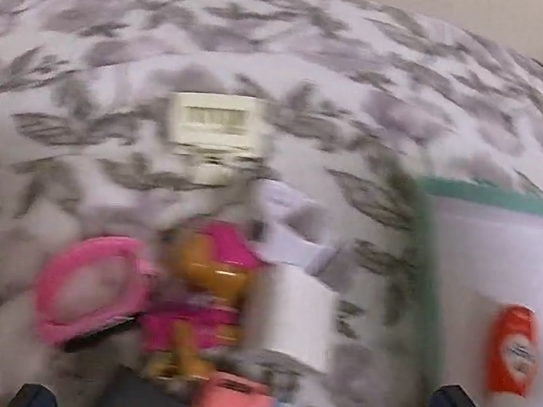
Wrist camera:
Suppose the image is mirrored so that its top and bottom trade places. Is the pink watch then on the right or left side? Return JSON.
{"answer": "left"}

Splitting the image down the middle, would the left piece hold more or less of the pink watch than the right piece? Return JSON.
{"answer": "more"}

